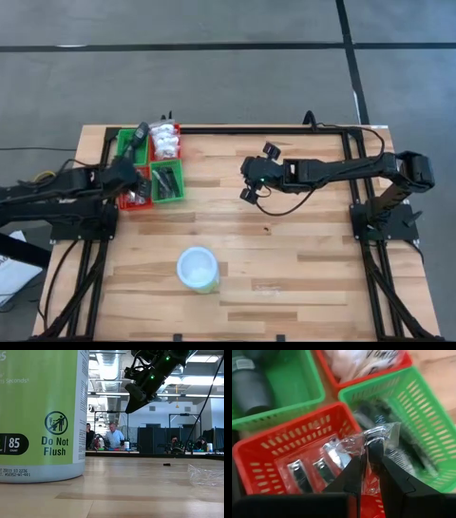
- the spot at <308, 398> depth estimate: 22 centimetres
- camera-nearest of the spot at <241, 471> and the spot at <276, 485>: The spot at <241, 471>
- the spot at <450, 483> z distance from camera: 16 centimetres
- the spot at <362, 412> depth from viewpoint: 18 centimetres
